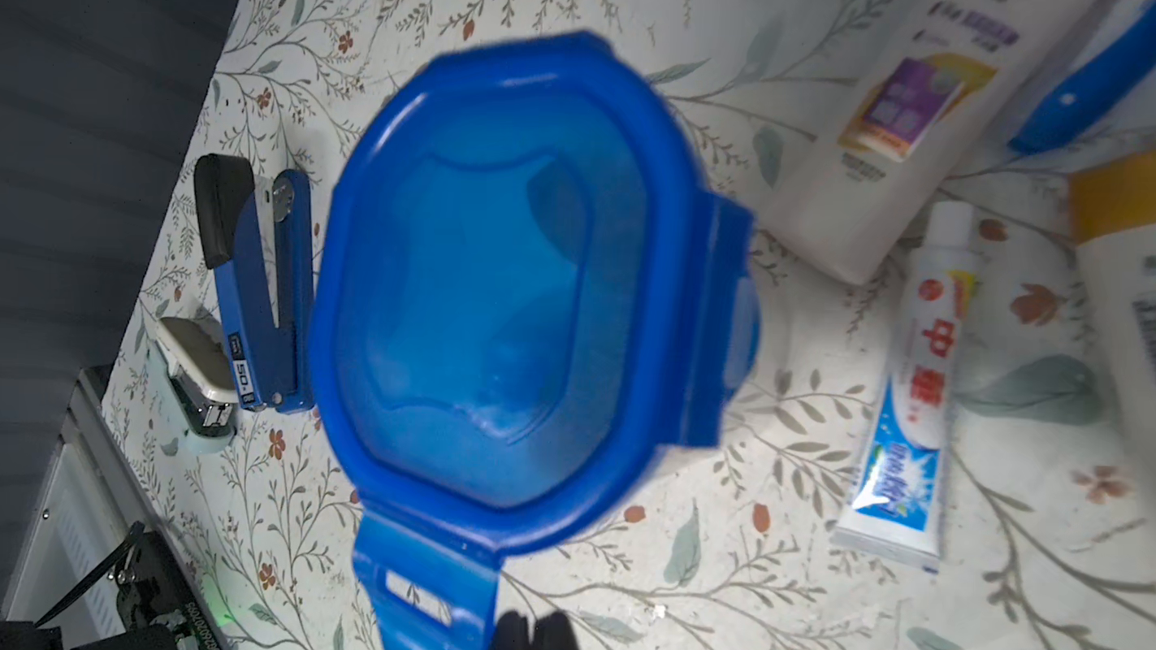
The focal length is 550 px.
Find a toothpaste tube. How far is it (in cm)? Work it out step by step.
Location: (892, 519)
Opposite edges: (883, 556), (969, 248)
Size in the image = √((969 − 883)² + (556 − 248)²) = 320 px
Real size ≈ 9.3 cm
Depth = focal length × real size ÷ size in the image = 550 × 9.3 ÷ 320 = 16.0 cm
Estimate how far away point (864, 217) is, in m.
0.172
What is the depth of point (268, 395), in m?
0.321
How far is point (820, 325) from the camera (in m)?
0.198
